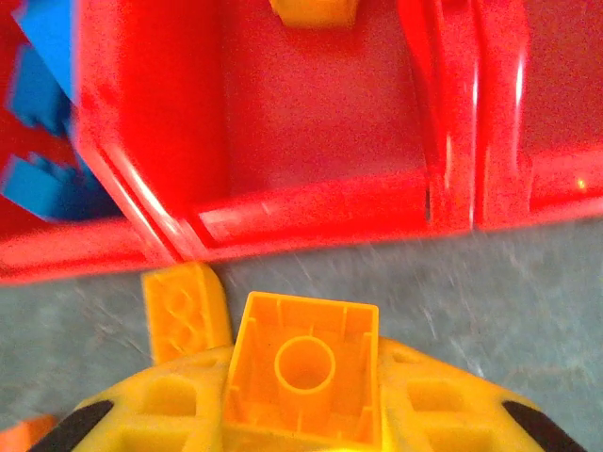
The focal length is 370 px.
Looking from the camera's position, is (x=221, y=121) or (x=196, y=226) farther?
(x=221, y=121)

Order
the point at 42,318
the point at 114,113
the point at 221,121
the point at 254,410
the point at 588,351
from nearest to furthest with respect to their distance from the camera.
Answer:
the point at 254,410 → the point at 114,113 → the point at 588,351 → the point at 221,121 → the point at 42,318

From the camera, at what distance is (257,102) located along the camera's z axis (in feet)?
0.64

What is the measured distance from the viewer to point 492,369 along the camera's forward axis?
0.15 metres

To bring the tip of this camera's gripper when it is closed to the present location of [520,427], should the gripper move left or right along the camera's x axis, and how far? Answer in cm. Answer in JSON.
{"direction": "right", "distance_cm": 3.3}

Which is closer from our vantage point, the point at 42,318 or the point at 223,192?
the point at 223,192

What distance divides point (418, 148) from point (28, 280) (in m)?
0.21

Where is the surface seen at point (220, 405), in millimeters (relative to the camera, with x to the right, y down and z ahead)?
(-14, 31, 62)

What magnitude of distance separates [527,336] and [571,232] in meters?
0.05

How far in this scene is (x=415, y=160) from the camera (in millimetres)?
170

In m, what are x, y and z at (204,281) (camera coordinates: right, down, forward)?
(-0.047, 0.027, 0.171)

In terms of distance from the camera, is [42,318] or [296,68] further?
[42,318]

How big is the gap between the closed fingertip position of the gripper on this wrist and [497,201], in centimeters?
8.2

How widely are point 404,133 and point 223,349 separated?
13.0cm

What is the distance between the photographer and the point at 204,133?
0.17 m

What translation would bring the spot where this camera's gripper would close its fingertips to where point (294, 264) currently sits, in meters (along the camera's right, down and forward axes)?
(-0.006, -0.015, 0.088)

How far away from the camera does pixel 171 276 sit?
175mm

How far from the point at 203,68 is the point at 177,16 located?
0.082 feet

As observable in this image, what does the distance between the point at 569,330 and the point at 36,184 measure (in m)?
0.24

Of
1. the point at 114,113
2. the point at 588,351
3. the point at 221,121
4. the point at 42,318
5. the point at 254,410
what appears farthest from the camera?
the point at 42,318

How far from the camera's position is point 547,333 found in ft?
0.49

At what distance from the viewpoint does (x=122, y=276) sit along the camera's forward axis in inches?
8.20

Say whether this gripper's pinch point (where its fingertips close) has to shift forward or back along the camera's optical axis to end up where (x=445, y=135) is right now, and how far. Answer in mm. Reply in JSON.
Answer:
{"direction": "forward", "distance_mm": 19}

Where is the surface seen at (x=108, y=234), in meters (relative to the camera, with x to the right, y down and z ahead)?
(-0.086, 0.005, 0.161)

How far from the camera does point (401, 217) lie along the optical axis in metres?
0.14

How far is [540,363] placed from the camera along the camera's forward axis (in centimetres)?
14.8

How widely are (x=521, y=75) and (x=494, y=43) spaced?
1.2 cm
